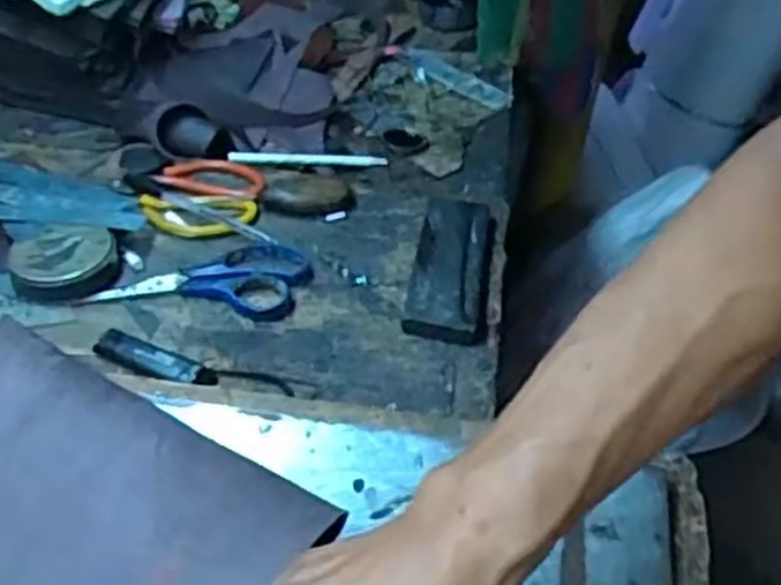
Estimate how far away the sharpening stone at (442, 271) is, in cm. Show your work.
Edges: (469, 202), (440, 341)
Physical size ≈ 10.8 cm
Apparent size = √((469 − 440)² + (341 − 202)²) = 142 px
Focal length ≈ 870 px
Depth = focal length × physical size / apparent size = 870 × 10.8 / 142 = 66.2 cm
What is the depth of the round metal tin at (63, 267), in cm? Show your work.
Edges: (7, 262), (120, 262)
Physical size ≈ 8.5 cm
Apparent size = 120 − 7 = 113 px
Depth = focal length × physical size / apparent size = 870 × 8.5 / 113 = 65.4 cm
